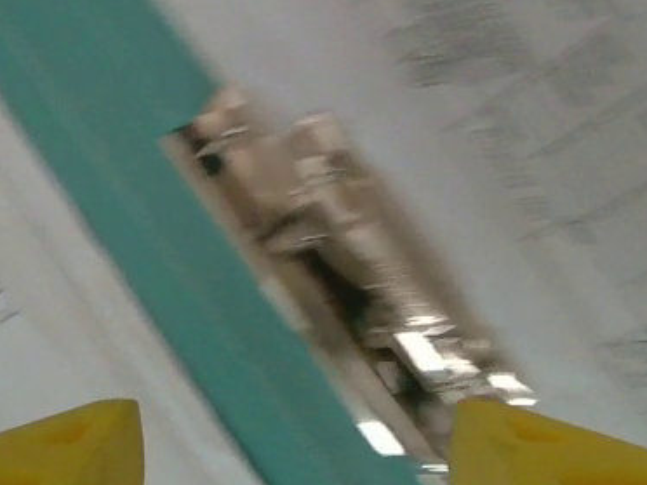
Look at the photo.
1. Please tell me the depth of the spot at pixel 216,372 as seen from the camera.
Close to 15.7 centimeters.
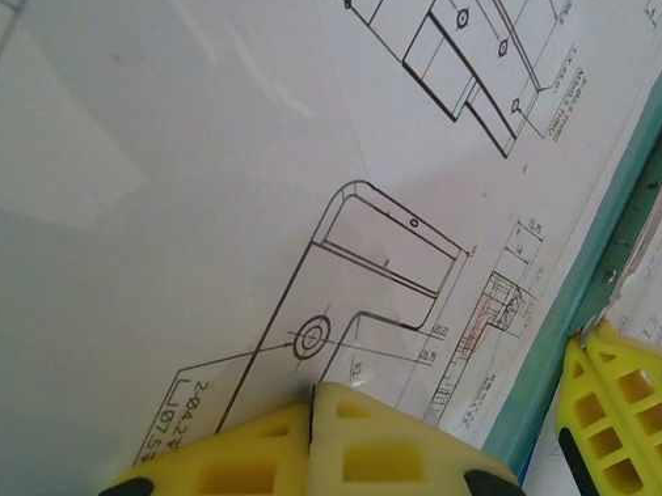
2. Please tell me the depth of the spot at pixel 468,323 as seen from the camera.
Close to 12.9 centimeters.
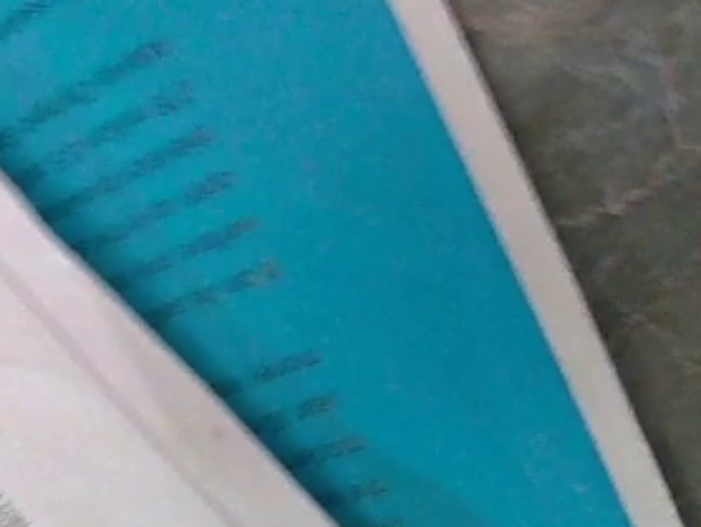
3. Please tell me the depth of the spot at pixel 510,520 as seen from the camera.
Close to 12.9 centimeters.
